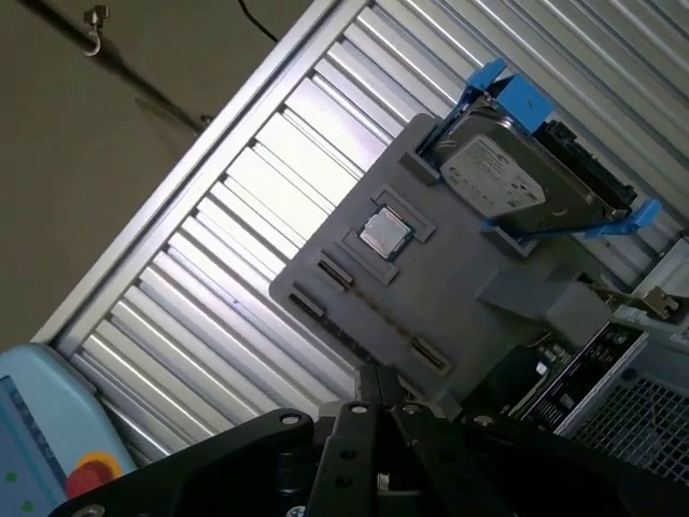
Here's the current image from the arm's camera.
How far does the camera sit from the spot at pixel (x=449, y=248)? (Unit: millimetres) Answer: Close to 367 mm.
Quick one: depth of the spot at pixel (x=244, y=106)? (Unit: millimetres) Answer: Approximately 363 mm.
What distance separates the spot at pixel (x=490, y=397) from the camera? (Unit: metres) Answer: I'd say 0.320 m.
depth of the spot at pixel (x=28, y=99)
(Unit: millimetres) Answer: Somewhere near 1078 mm.
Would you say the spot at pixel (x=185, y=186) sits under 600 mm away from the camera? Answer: Yes.
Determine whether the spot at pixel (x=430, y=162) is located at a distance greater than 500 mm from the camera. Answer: No.
